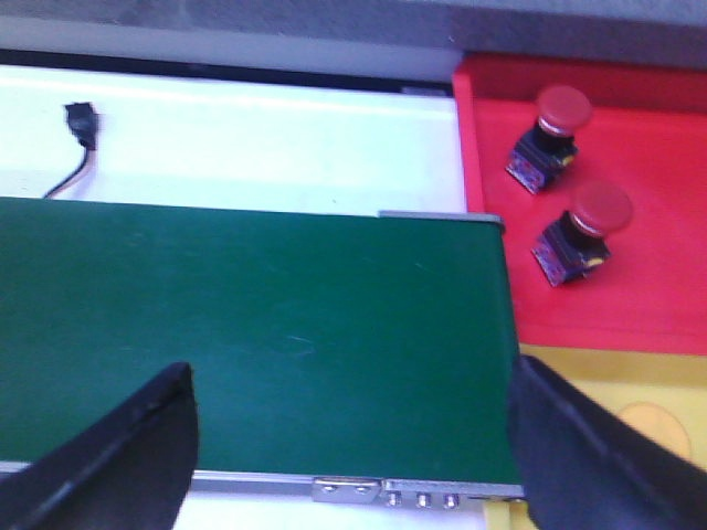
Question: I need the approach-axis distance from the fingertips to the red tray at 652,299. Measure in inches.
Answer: Still 10.3in.

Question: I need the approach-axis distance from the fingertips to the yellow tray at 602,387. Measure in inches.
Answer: Still 8.2in.

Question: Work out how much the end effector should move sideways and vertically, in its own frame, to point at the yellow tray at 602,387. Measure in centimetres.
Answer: It's 16.0cm right and 13.7cm down in the gripper's frame.

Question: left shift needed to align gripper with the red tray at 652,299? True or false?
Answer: false

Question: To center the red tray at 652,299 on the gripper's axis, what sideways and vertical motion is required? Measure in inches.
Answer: The in-plane displacement from the gripper axis to the red tray at 652,299 amounts to 8.4in right and 3.9in down.

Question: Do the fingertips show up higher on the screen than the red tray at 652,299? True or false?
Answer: False.

